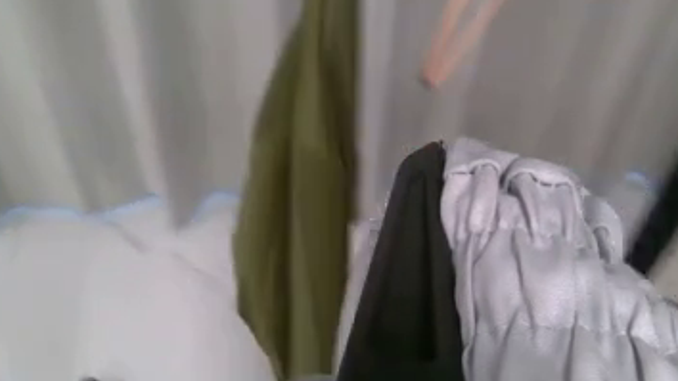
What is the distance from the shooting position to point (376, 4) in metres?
1.050

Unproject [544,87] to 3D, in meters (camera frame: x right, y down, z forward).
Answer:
(0.437, -0.219, 1.281)

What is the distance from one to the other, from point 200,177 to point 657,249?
0.923 metres

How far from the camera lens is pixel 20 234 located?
4.260 ft

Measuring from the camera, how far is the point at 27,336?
1.142 meters

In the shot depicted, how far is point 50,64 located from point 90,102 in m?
0.099

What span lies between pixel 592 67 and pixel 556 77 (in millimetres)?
83

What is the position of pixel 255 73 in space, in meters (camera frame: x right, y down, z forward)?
(-0.152, -0.215, 1.161)

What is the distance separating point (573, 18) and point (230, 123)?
704 mm

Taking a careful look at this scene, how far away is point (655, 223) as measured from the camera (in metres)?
0.618

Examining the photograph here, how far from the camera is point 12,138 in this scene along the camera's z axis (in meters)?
1.220

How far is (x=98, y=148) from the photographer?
1.244m

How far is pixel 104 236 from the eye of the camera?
4.276 feet

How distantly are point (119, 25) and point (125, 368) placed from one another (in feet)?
1.920

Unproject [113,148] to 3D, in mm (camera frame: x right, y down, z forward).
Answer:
(-439, -83, 1258)

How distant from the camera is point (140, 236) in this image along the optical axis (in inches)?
51.50

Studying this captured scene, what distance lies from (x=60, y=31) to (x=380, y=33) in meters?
0.532

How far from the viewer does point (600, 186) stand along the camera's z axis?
4.919 ft
